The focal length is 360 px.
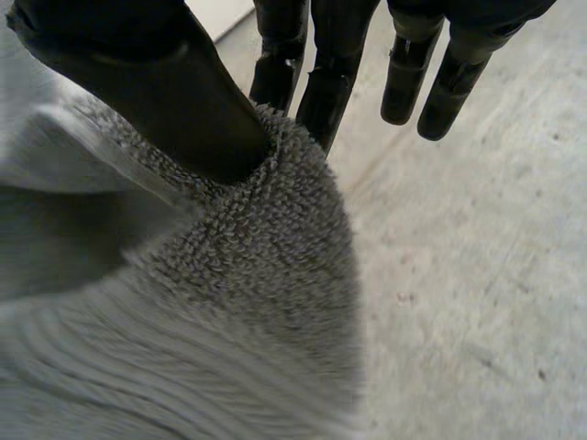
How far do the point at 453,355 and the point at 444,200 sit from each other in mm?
244

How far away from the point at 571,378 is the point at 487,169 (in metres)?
0.323

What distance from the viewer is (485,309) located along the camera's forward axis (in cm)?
51.0

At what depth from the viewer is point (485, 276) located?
1.744 ft

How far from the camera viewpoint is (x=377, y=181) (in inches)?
25.40

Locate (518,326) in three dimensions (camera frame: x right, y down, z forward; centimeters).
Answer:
(31.4, 15.1, 49.2)

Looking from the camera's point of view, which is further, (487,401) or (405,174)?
(405,174)

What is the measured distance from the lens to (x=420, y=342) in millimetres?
511

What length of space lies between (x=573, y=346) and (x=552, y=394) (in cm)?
7.0

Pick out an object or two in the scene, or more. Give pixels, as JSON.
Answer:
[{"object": "towel", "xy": [248, 276]}]

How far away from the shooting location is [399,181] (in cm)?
63.4

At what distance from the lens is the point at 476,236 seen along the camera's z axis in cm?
56.0

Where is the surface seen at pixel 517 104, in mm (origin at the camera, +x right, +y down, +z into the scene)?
(408, -203, 643)

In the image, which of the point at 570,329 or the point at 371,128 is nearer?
the point at 570,329

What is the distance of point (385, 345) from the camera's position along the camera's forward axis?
1.704ft

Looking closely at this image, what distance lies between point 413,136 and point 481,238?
0.745 ft

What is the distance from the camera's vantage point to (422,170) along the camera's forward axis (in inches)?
24.95
